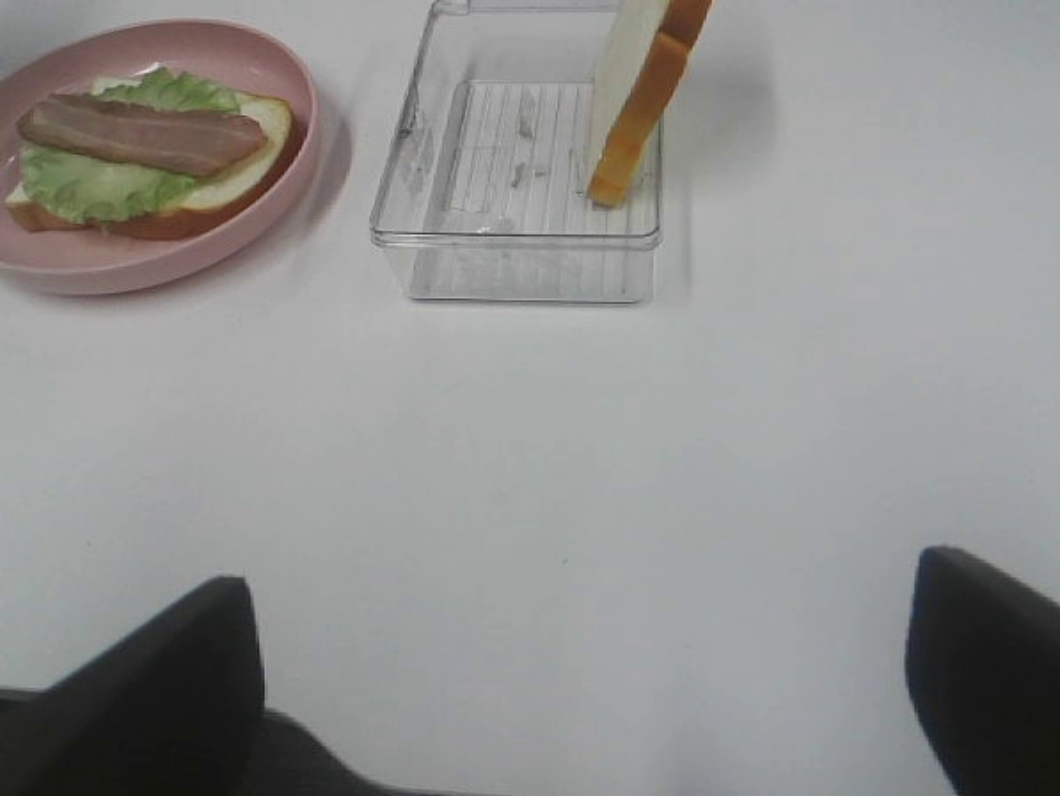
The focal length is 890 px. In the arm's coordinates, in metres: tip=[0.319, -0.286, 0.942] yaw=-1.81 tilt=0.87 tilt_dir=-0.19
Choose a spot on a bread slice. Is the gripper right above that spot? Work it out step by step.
Bread slice: pixel (641, 66)
Going straight down, the gripper lands at: (589, 783)
Offset right in the image ~ 0.030 m
Offset up in the image ~ 0.283 m
Image right, in the arm's axes = (cos(yaw), sin(yaw)) = (cos(-1.81), sin(-1.81)) = (-0.237, -0.972)
Image up, in the arm's axes = (-sin(yaw), cos(yaw)) = (0.972, -0.237)
Move = offset right * image right + offset up * image up = 0.030 * (-0.237, -0.972) + 0.283 * (0.972, -0.237) = (0.268, -0.096) m
Goal = tip + move = (0.319, -0.286) + (0.268, -0.096) = (0.587, -0.382) m
Distance to move = sqrt(0.268**2 + (-0.096)**2) = 0.285 m
Lined up (within 0.02 m)? 0.285 >= 0.02, so no
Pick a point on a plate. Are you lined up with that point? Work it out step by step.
Plate: pixel (57, 262)
Going straight down, the gripper lands at: (589, 783)
Offset right in the image ~ -0.262 m
Offset up in the image ~ 0.247 m
Image right, in the arm's axes = (cos(yaw), sin(yaw)) = (cos(-1.81), sin(-1.81)) = (-0.237, -0.972)
Image up, in the arm's axes = (-sin(yaw), cos(yaw)) = (0.972, -0.237)
Move = offset right * image right + offset up * image up = -0.262 * (-0.237, -0.972) + 0.247 * (0.972, -0.237) = (0.302, 0.196) m
Goal = tip + move = (0.319, -0.286) + (0.302, 0.196) = (0.621, -0.090) m
Distance to move = sqrt(0.302**2 + 0.196**2) = 0.360 m
Lined up (within 0.02 m)? 0.360 >= 0.02, so no
